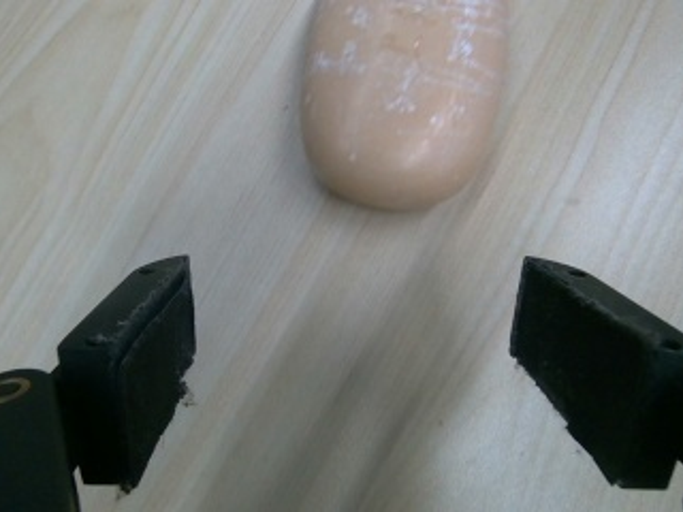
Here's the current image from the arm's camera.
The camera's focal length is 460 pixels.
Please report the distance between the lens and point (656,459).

about 70mm

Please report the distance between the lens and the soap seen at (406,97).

about 125mm

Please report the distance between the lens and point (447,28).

about 128mm

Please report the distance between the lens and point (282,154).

about 152mm

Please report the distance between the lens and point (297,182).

about 150mm

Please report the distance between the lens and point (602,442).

about 75mm

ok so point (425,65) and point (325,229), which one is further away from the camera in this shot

point (325,229)

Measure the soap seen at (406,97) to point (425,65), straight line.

about 11mm

